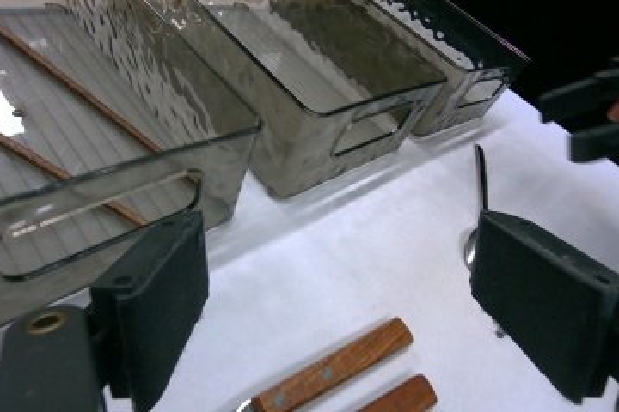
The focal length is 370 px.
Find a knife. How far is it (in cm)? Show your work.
Pixel: (332, 369)
Edges: (317, 361), (331, 386)
Span in the image = √((331 − 317)² + (386 − 361)²) = 29 px
Real span ≈ 1.3 cm
Depth = focal length × real span / span in the image = 370 × 1.3 / 29 = 16.6 cm
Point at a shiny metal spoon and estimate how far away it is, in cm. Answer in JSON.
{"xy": [484, 186], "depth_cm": 34.1}
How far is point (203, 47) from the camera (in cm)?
24.9
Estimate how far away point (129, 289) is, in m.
0.063
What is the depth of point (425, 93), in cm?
27.7
